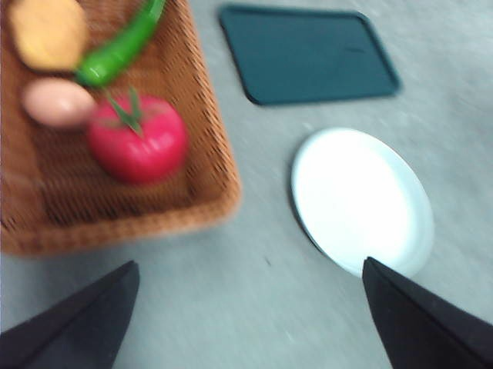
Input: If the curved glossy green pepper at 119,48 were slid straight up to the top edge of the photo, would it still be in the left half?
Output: yes
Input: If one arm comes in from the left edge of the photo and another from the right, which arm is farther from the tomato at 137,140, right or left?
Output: right
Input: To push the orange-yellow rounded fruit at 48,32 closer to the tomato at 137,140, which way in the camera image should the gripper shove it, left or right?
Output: right
